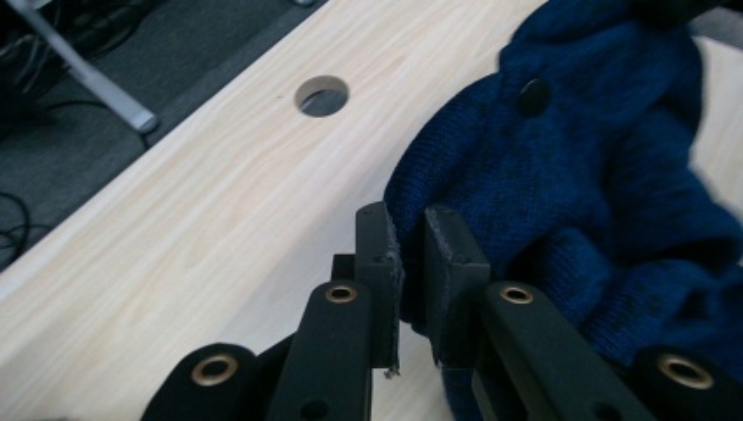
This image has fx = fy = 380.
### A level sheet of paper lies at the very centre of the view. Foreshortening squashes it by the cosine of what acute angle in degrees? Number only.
28

